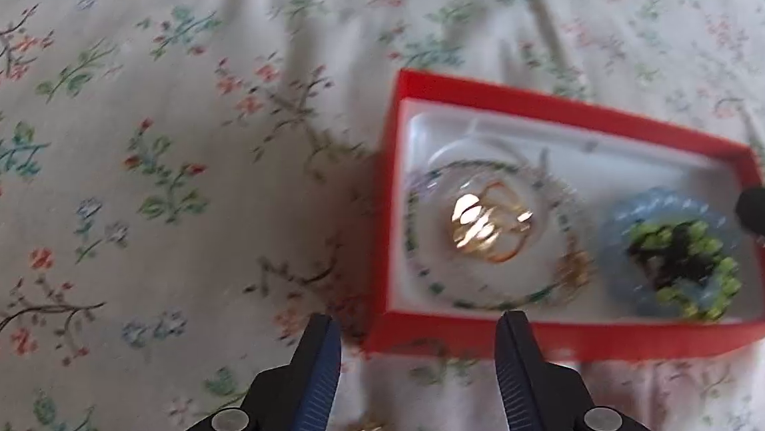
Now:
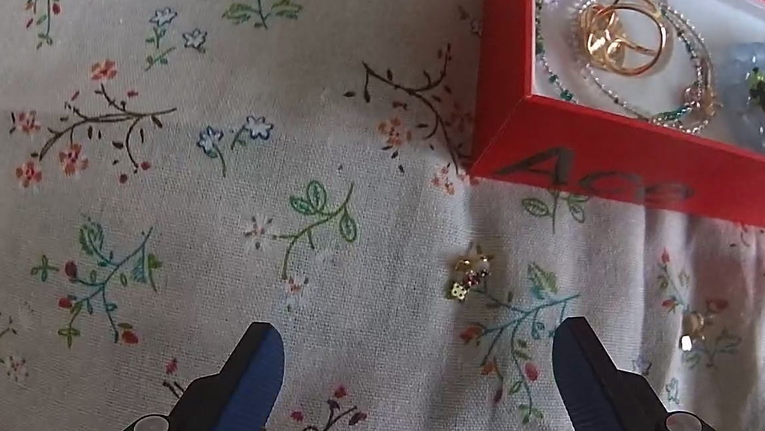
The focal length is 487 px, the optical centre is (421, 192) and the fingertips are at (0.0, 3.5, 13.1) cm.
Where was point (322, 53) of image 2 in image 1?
[225, 249]
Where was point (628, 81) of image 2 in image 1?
[498, 266]
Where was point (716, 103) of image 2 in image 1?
[591, 268]
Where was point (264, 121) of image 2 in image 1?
[179, 316]
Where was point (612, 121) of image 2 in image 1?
[473, 320]
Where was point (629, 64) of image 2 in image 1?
[499, 250]
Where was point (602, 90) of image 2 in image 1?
[472, 279]
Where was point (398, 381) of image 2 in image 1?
out of view
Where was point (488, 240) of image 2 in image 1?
[380, 410]
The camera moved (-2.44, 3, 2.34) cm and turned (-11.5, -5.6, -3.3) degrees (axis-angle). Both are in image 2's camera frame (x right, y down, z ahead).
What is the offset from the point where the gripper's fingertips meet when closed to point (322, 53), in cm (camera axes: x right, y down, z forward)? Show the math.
Match in image 1: (225, 249)
Lens distortion: too large to triangulate
Estimated depth ~ 16.3 cm
Right of the camera ~ -3.5 cm
Down from the camera ~ -4.9 cm
Offset = (right, down, depth) - fingertips = (-3.5, -4.9, 16.3) - (0.0, 3.5, 13.1) = (-3.5, -8.4, 3.2) cm
Is that point where the fingertips would close? no
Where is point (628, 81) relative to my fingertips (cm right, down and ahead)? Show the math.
Match in image 1: (498, 266)
Lens distortion: too large to triangulate
Estimated depth ~ 15.0 cm
Right of the camera ~ 6.9 cm
Down from the camera ~ -3.7 cm
Offset = (right, down, depth) - fingertips = (6.9, -3.7, 15.0) - (0.0, 3.5, 13.1) = (6.9, -7.2, 1.9) cm
Is that point where the fingertips would close? no
